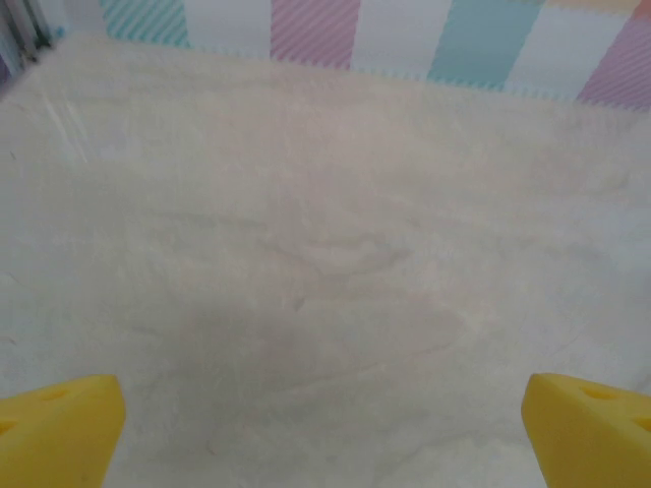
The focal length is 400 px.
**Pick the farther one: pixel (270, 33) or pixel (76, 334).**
pixel (270, 33)

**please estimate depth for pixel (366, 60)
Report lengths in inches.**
about 17.0 inches

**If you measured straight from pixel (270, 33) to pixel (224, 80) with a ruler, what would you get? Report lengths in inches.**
about 3.4 inches

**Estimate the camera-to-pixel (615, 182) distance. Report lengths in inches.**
about 13.6 inches

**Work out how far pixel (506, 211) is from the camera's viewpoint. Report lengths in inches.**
about 12.0 inches

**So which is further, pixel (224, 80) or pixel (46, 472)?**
pixel (224, 80)

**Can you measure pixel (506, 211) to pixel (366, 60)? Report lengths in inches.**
about 9.2 inches

